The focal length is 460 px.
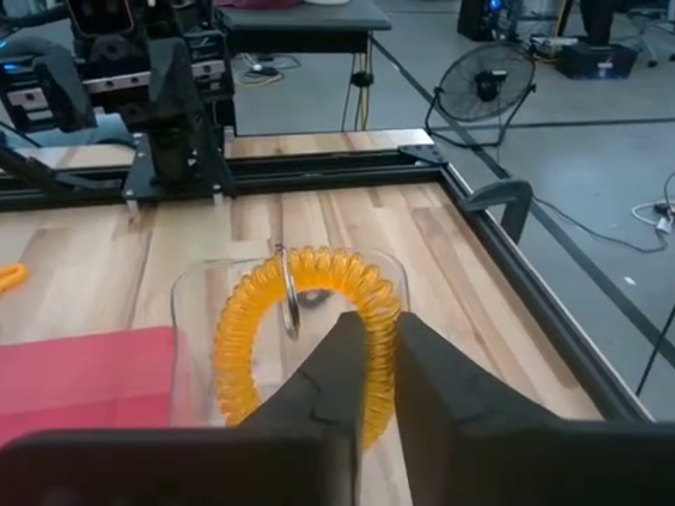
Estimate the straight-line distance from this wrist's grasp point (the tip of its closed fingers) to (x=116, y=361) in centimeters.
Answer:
29.7

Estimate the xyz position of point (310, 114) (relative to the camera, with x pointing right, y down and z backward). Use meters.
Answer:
(-0.175, -0.875, -2.881)

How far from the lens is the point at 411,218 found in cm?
57.9

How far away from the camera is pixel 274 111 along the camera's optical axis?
290.3 cm

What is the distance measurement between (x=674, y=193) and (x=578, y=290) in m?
1.105

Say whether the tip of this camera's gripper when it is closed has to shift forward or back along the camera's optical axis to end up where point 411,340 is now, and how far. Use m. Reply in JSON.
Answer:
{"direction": "back", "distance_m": 0.021}

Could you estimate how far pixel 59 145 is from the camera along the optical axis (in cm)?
69.2

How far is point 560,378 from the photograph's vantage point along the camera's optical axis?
0.394 metres

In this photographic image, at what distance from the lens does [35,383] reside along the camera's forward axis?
1.097ft

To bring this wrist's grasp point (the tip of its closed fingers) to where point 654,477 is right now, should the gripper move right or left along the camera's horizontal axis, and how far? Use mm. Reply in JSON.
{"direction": "right", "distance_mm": 16}

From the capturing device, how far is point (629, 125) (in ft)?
9.852

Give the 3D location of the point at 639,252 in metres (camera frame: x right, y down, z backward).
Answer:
(1.295, -0.003, -1.953)

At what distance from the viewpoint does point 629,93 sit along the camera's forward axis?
3.461 m

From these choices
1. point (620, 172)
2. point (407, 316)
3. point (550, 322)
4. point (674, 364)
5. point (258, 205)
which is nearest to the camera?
point (407, 316)

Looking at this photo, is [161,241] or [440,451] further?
[161,241]

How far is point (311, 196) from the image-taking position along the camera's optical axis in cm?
60.8

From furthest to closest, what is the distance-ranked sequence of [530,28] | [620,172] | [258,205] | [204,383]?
[530,28] > [620,172] > [258,205] > [204,383]

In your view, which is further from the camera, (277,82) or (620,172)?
(277,82)

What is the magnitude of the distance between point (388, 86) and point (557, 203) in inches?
66.80

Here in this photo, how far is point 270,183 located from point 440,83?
2262mm

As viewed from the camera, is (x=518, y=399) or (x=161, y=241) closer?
(x=518, y=399)

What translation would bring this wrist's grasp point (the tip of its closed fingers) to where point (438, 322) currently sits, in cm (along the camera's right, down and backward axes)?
(8.7, 4.8, -33.1)

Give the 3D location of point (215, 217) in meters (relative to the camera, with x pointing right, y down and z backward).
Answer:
(-0.151, -0.044, -0.562)

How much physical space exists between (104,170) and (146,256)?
0.185 meters

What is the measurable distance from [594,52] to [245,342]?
4273 millimetres

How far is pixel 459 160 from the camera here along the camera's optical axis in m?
2.542

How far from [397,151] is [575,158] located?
2342 mm
